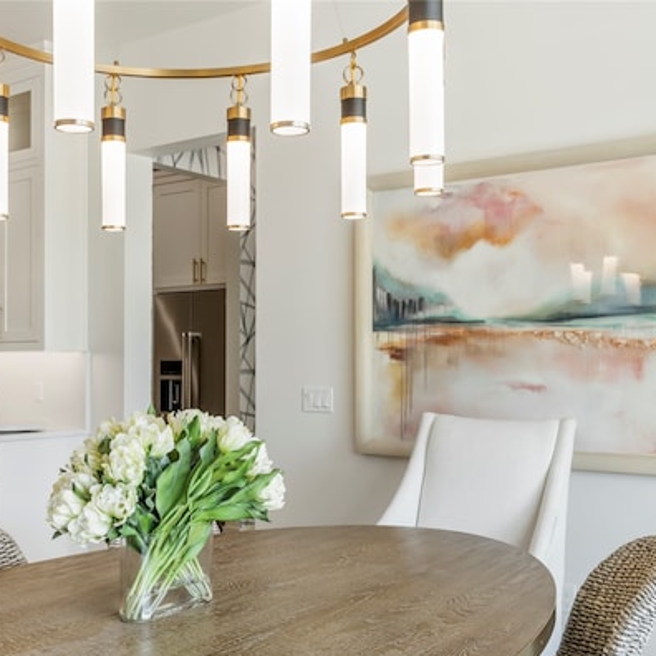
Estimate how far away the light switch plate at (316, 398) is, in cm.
384.0
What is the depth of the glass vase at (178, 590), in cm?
155.8
